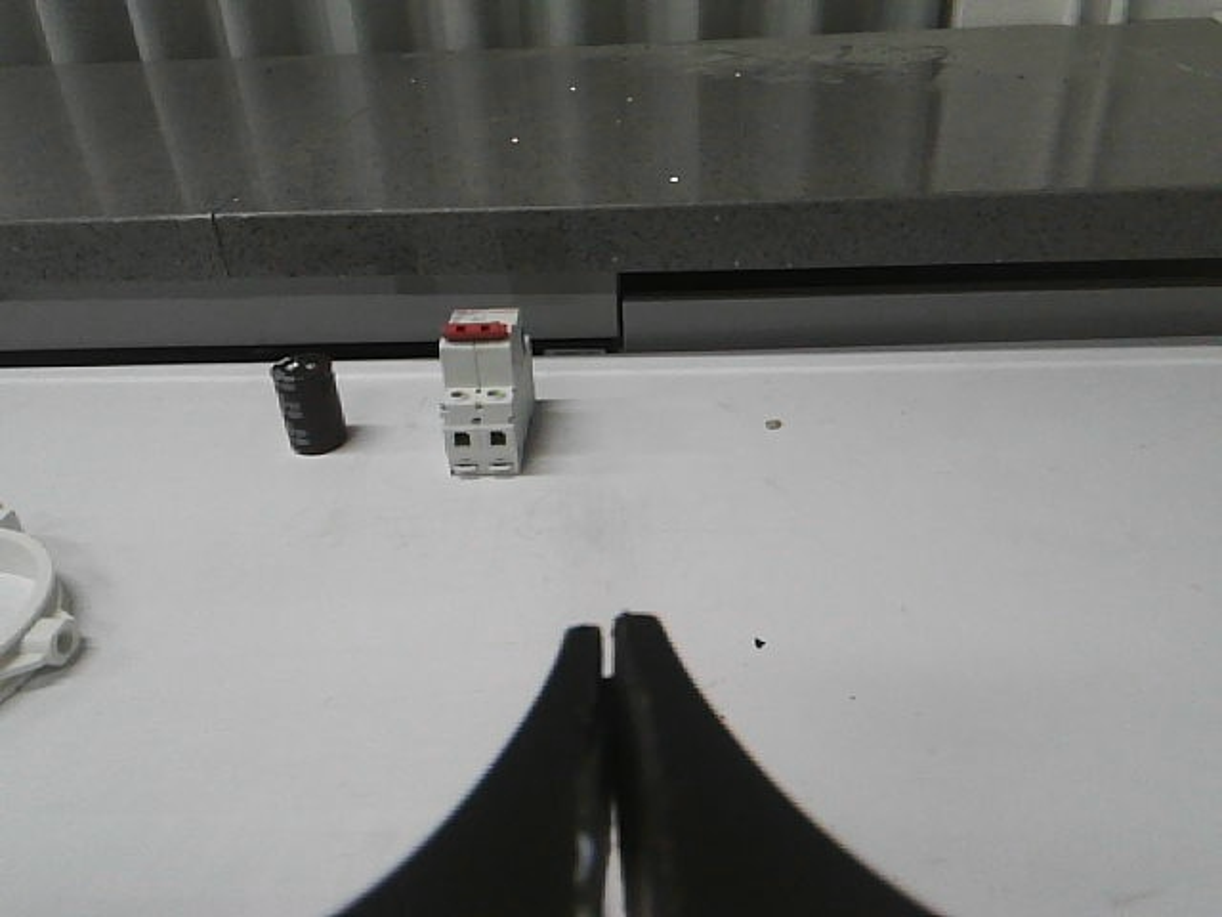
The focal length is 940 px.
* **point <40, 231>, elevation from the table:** 9.5cm
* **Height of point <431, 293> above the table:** 4.1cm
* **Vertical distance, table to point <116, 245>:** 8.6cm
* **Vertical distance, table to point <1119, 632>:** 0.0cm
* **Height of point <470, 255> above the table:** 7.6cm
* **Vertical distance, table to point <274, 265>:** 7.4cm
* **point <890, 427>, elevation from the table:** 0.0cm
